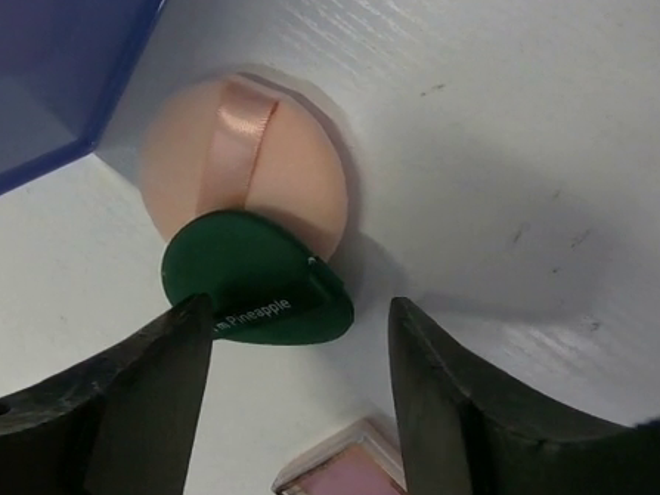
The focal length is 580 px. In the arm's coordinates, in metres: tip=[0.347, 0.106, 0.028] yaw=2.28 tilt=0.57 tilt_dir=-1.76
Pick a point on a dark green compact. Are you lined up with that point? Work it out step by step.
Dark green compact: at (256, 281)
Going straight down, the gripper lands at: (297, 309)
Gap right in the image ~ -0.007 m
Gap up in the image ~ 0.010 m
Image right, in the arm's axes = (cos(yaw), sin(yaw)) = (cos(2.28), sin(2.28)) = (-0.651, 0.759)
Image up, in the arm's axes = (-sin(yaw), cos(yaw)) = (-0.759, -0.651)
Move = gap right * image right + gap up * image up = -0.007 * (-0.651, 0.759) + 0.010 * (-0.759, -0.651) = (-0.003, -0.012) m
Goal = tip + move = (0.347, 0.106) + (-0.003, -0.012) = (0.344, 0.094) m
Length of the move = sqrt((-0.003)**2 + (-0.012)**2) = 0.012 m
Lined up (within 0.02 m)? 0.012 < 0.02, so yes
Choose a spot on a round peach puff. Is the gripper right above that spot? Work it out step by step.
Round peach puff: at (241, 157)
Going straight down, the gripper lands at: (297, 309)
Gap right in the image ~ -0.015 m
Gap up in the image ~ 0.038 m
Image right, in the arm's axes = (cos(yaw), sin(yaw)) = (cos(2.28), sin(2.28)) = (-0.651, 0.759)
Image up, in the arm's axes = (-sin(yaw), cos(yaw)) = (-0.759, -0.651)
Move = gap right * image right + gap up * image up = -0.015 * (-0.651, 0.759) + 0.038 * (-0.759, -0.651) = (-0.019, -0.036) m
Goal = tip + move = (0.347, 0.106) + (-0.019, -0.036) = (0.328, 0.070) m
Length of the move = sqrt((-0.019)**2 + (-0.036)**2) = 0.041 m
Lined up (within 0.02 m)? 0.041 >= 0.02, so no
